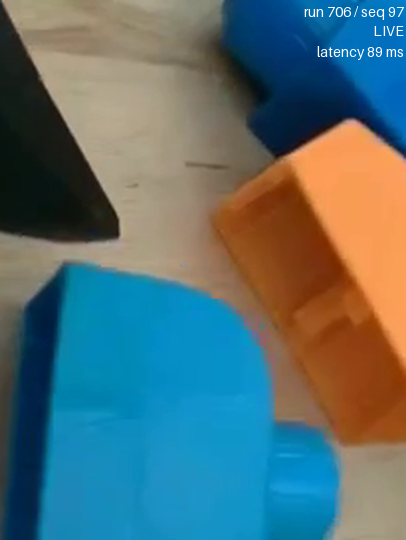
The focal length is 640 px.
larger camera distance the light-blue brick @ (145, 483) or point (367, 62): point (367, 62)
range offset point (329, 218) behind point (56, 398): 0.037 meters
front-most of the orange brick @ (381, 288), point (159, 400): point (159, 400)
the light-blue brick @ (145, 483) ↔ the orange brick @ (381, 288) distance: 0.061 meters
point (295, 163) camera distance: 0.119 meters
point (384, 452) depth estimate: 0.151 meters
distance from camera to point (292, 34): 0.137 meters
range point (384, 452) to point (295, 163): 0.076 meters
